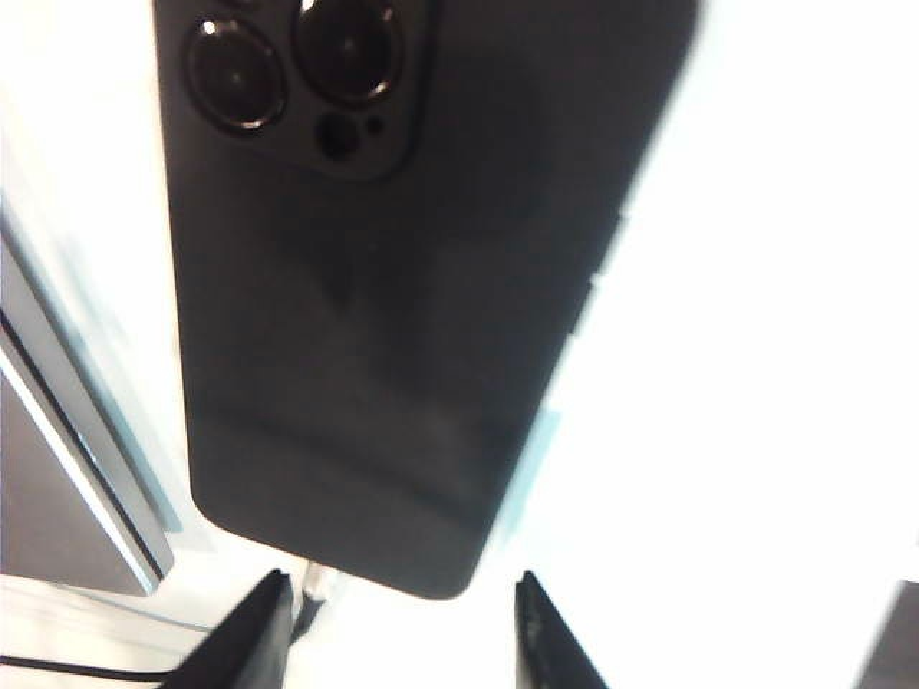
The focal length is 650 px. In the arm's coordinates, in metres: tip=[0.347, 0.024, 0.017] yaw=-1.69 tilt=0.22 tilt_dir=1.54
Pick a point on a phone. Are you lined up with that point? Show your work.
Phone: at (399, 172)
Where the gripper would land: (477, 406)
Gap right in the picture ≈ -0.013 m
Gap up in the picture ≈ 0.048 m
Picture right, in the arm's axes = (cos(yaw), sin(yaw)) = (cos(-1.69), sin(-1.69)) = (-0.119, -0.993)
Picture up, in the arm's axes = (-sin(yaw), cos(yaw)) = (0.993, -0.119)
Move = gap right × picture right + gap up × picture up = -0.013 × (-0.119, -0.993) + 0.048 × (0.993, -0.119) = (0.049, 0.007) m
Goal = tip + move = (0.347, 0.024) + (0.049, 0.007) = (0.396, 0.031) m
Length of the move = √(0.049² + 0.007²) = 0.049 m
Lined up (within 0.02 m)? 0.049 ≥ 0.02, so no
